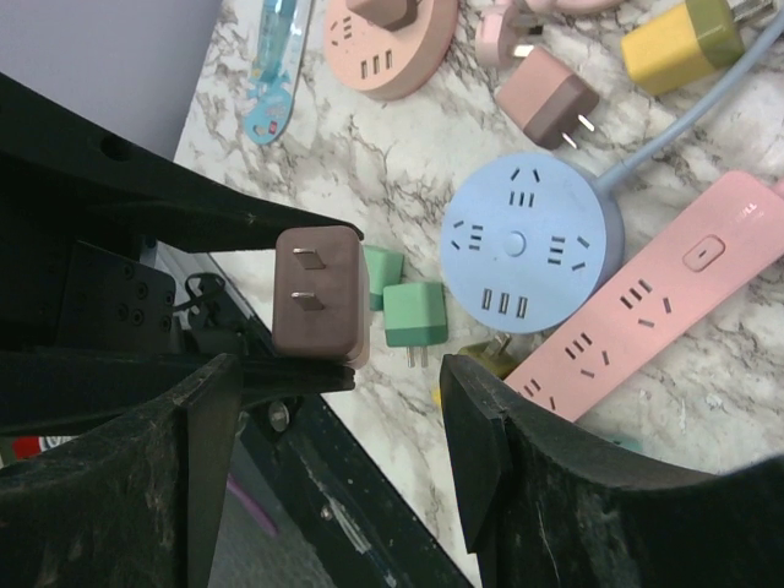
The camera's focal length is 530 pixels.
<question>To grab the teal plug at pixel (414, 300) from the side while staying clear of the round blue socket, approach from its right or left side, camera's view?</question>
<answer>left</answer>
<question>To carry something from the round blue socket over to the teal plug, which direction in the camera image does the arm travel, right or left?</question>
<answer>left</answer>
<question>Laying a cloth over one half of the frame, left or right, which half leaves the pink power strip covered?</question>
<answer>right</answer>
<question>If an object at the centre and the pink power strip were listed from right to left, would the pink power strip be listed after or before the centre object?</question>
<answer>before</answer>
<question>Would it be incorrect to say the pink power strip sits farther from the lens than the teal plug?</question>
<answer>yes</answer>
